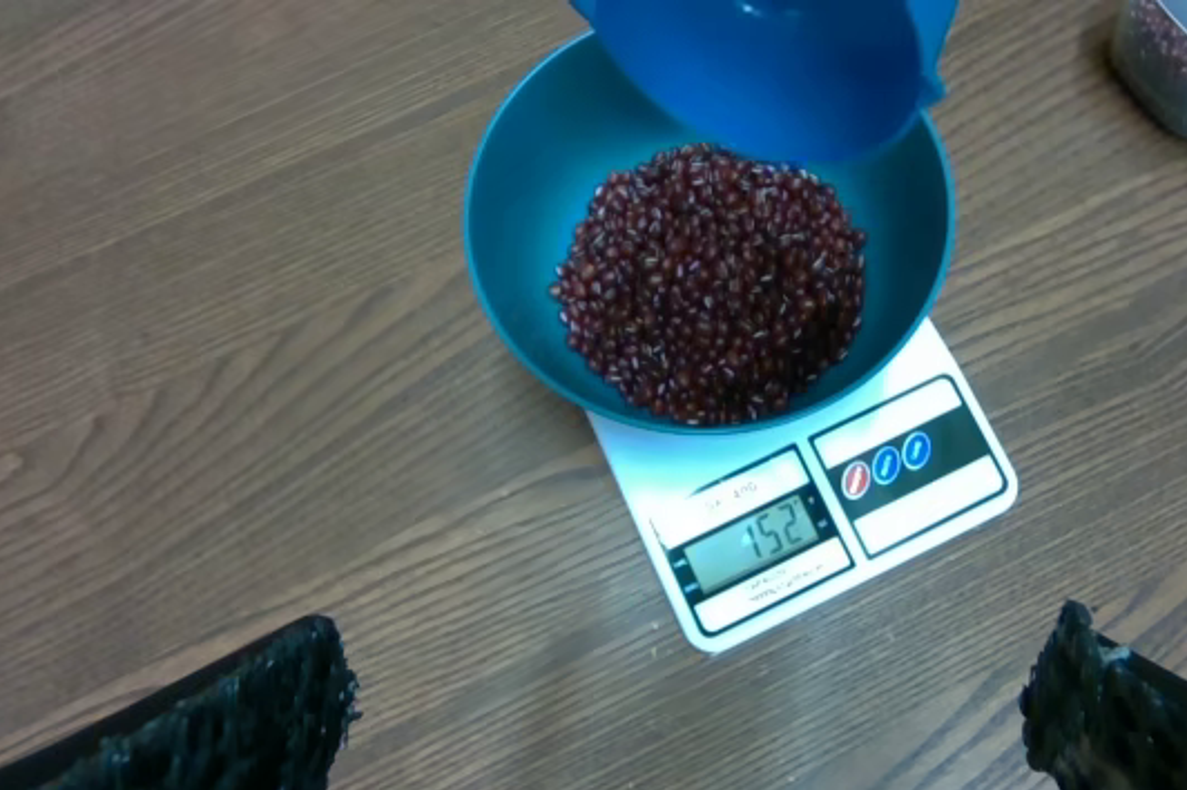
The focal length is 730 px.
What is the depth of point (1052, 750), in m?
0.097
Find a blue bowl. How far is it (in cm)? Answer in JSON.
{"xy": [578, 126], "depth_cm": 29.1}
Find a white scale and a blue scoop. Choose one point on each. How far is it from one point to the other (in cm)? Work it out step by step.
White scale: at (782, 512), depth: about 29.9 cm
Blue scoop: at (797, 79), depth: about 20.2 cm
Difference across the image: about 13.5 cm
Depth difference = 29.9 - 20.2 = 9.7 cm
Distance = sqrt(difference across the image^2 + depth difference^2) = sqrt(13.5^2 + 9.7^2) = 16.6 cm
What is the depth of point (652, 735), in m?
0.292
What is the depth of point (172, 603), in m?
0.312
